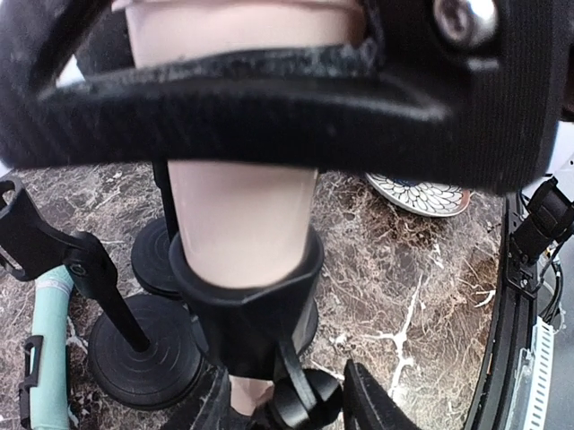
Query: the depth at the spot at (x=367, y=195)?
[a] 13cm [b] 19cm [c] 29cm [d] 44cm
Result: d
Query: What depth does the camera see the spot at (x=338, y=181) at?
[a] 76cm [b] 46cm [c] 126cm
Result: b
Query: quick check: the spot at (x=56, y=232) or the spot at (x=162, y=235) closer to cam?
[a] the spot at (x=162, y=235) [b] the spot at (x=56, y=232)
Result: b
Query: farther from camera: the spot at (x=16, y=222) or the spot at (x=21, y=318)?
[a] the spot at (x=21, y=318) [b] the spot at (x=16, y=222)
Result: a
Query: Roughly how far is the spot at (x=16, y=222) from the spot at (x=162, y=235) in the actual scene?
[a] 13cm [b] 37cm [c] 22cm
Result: c
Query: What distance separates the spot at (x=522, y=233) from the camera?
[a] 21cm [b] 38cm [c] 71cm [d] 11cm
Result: b
